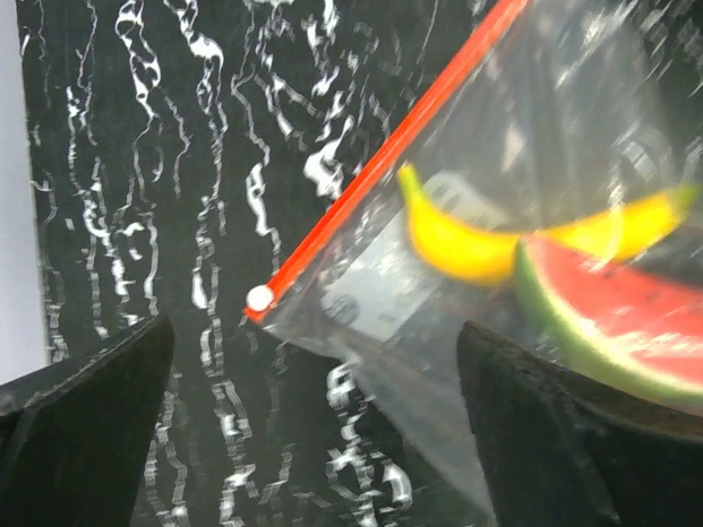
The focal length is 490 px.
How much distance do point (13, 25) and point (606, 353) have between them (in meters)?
0.516

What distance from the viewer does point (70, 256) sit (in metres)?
0.388

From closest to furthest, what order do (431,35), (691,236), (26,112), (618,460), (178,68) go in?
(618,460) → (691,236) → (431,35) → (178,68) → (26,112)

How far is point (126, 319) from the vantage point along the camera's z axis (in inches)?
14.76

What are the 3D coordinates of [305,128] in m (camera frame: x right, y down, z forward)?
(-0.034, -0.097, 0.350)

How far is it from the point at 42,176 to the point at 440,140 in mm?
328

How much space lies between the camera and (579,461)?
0.079 metres

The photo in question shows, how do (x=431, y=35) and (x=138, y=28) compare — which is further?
(x=138, y=28)

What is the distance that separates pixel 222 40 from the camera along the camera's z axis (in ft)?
1.202

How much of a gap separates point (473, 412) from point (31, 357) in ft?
1.291

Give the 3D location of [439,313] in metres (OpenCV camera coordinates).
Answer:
(0.057, 0.033, 0.322)

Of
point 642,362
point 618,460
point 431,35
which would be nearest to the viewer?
point 618,460

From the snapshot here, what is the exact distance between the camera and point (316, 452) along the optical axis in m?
0.339

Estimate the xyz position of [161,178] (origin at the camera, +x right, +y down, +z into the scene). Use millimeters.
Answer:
(-148, -67, 373)

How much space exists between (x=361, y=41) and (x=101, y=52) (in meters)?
0.219

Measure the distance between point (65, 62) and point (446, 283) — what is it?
362 millimetres

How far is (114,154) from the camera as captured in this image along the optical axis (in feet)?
1.254

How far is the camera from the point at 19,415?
0.075 m

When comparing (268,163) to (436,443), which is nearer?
(436,443)

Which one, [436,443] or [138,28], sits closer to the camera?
[436,443]

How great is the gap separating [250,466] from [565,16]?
36.9cm

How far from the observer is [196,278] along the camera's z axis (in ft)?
1.190

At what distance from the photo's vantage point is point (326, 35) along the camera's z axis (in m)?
0.349
